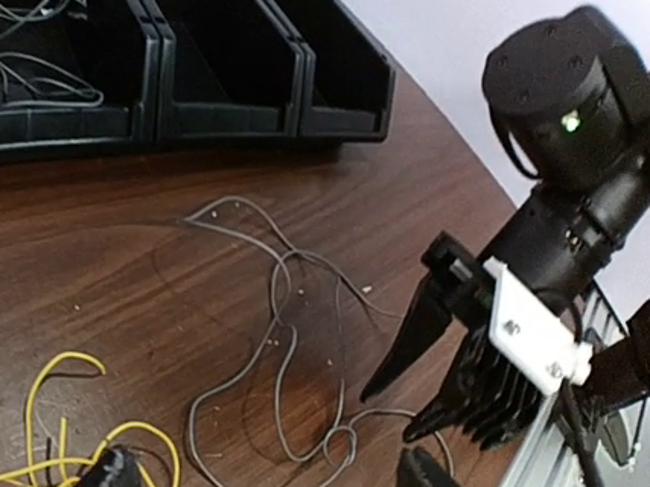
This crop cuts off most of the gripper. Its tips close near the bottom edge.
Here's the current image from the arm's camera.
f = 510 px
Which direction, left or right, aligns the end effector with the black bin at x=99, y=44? left
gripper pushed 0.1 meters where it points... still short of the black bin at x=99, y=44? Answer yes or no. yes
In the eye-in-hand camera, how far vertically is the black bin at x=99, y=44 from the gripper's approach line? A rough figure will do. up 0.06 meters
